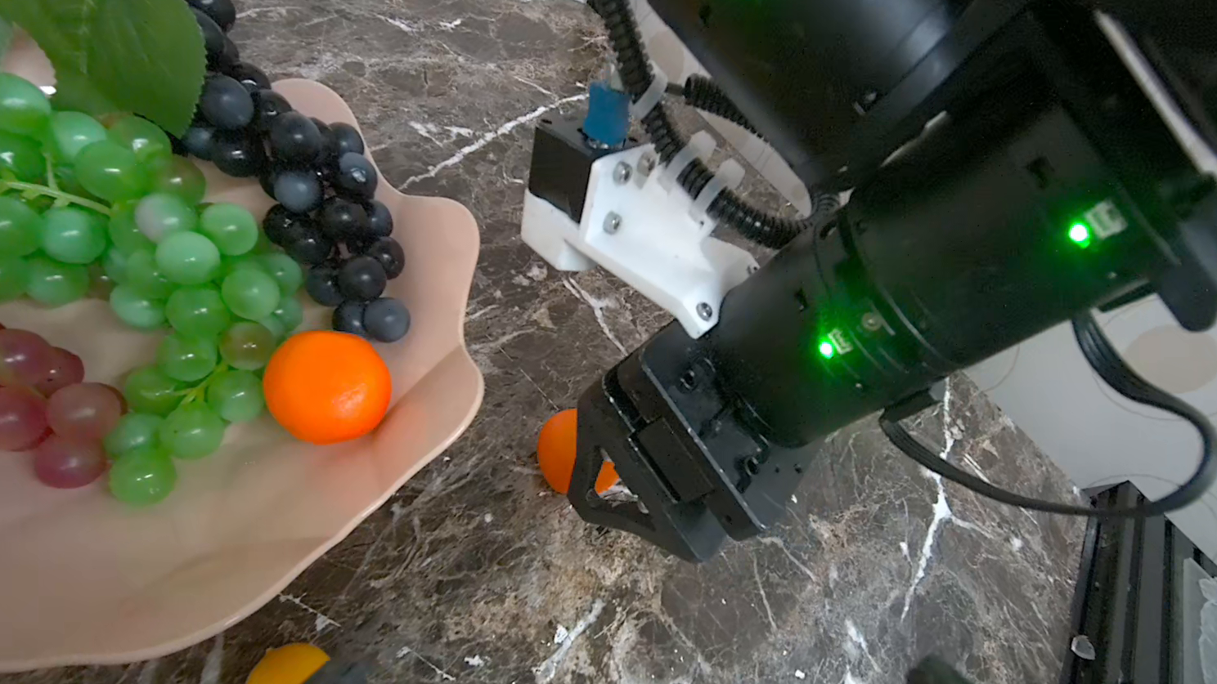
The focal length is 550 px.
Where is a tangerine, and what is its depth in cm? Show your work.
Position in the image: (326, 374)
Endpoints: (327, 330), (327, 443)
Apparent size = 443 - 330 = 113 px
True size ≈ 4.1 cm
Depth = focal length * true size / apparent size = 550 * 4.1 / 113 = 20.0 cm
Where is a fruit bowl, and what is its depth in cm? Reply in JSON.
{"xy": [11, 575], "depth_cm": 16.0}
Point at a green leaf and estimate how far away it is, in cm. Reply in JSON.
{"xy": [92, 3], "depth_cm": 19.0}
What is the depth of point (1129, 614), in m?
0.402
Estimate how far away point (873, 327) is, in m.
0.141
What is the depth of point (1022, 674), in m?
0.335
